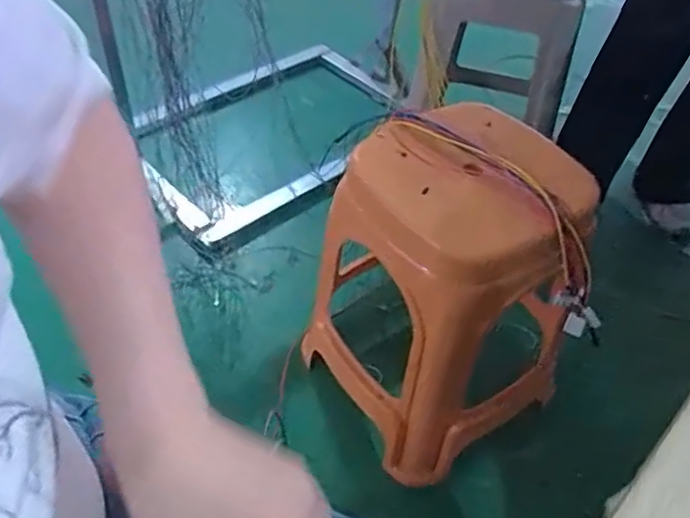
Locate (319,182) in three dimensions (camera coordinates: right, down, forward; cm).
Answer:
(-5.2, -15.4, 122.5)

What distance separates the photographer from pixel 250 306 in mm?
1198

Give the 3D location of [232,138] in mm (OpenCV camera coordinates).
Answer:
(-266, -287, 1444)

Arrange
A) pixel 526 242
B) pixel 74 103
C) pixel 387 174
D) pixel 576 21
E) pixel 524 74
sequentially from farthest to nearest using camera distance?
pixel 524 74
pixel 576 21
pixel 387 174
pixel 526 242
pixel 74 103

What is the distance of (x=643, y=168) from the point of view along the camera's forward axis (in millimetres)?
1405

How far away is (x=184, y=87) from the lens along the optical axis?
1000mm

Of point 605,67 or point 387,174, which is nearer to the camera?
point 387,174

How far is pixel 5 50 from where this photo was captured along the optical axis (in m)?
0.253

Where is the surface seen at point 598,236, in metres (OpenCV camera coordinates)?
(0.572, -0.052, 1.373)

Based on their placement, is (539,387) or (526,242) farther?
(539,387)

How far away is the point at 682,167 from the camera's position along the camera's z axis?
1.381 m

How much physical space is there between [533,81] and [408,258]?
0.830 metres

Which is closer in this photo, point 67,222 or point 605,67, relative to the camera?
point 67,222

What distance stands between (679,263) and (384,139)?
0.850m

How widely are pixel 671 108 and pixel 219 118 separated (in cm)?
108.0

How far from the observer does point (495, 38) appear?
1179 mm

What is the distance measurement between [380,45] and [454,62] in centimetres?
27.0

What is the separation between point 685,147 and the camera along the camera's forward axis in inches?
55.02

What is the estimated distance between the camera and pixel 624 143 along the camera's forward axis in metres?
1.552

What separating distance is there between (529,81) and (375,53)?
456 mm

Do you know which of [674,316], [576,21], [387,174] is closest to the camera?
[387,174]

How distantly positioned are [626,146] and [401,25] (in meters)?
0.647

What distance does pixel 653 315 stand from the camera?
1.228 metres
